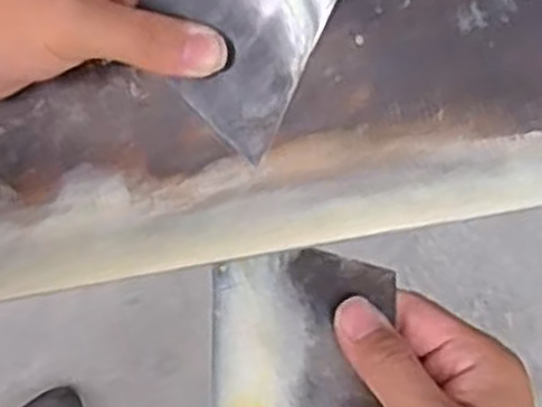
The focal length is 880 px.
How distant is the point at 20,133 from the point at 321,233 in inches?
5.43

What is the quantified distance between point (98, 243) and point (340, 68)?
0.404 ft

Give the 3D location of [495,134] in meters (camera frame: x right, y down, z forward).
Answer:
(0.079, -0.024, 0.313)

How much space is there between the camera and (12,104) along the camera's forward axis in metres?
0.374

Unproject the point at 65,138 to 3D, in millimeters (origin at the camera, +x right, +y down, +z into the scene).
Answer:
(-86, -27, 367)

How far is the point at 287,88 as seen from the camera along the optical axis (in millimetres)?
335

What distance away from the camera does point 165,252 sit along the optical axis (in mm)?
356

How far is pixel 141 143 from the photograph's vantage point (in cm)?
35.7

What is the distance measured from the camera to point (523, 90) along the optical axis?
12.17 inches

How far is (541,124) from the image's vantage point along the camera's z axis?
30.8 centimetres

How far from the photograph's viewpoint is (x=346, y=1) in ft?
1.066

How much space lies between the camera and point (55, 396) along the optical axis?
4.429ft

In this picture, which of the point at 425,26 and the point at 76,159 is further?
the point at 76,159

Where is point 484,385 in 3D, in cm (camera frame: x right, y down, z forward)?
(8.0, 6.8, 33.2)

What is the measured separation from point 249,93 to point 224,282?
75mm

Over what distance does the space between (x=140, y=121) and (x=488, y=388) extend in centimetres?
17.1

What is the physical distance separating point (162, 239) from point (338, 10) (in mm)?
114

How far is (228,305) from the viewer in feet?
1.141

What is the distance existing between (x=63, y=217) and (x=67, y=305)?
110.8 centimetres
